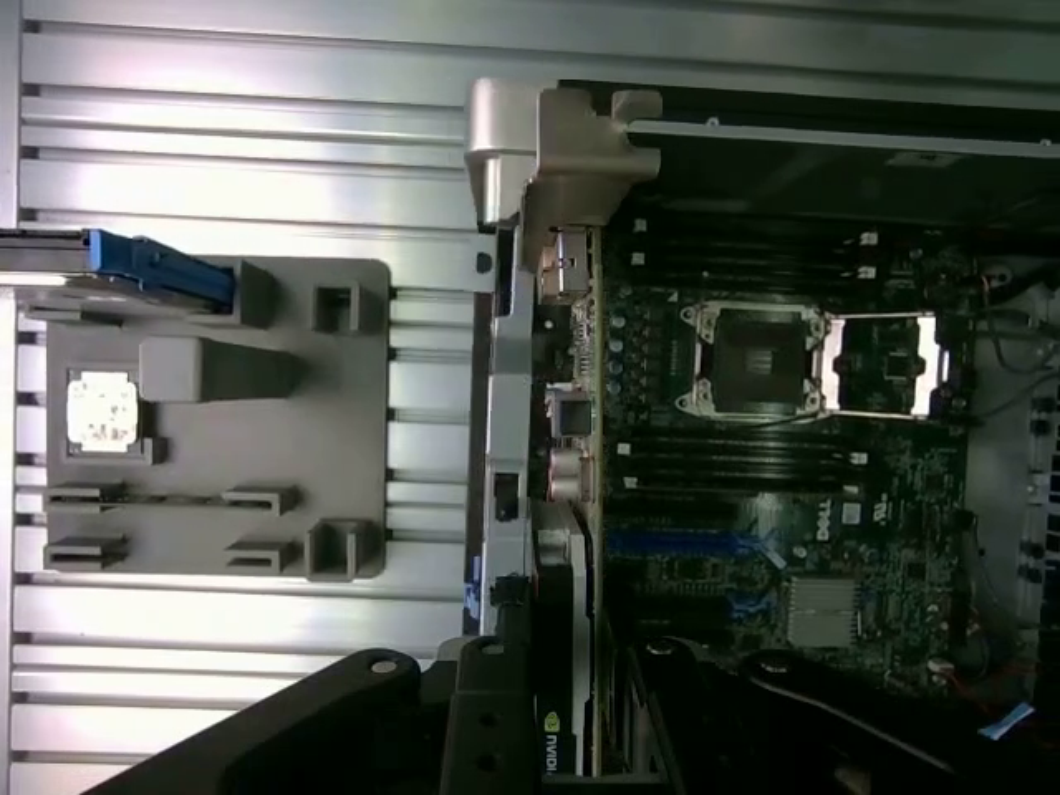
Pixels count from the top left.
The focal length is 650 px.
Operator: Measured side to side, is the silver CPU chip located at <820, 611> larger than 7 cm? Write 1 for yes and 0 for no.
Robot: 0
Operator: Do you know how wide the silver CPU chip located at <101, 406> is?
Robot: 4.5 cm.
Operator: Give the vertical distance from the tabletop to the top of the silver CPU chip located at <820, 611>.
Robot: 2.3 cm.
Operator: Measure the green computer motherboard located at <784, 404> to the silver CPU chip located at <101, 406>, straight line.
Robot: 42.9 cm.
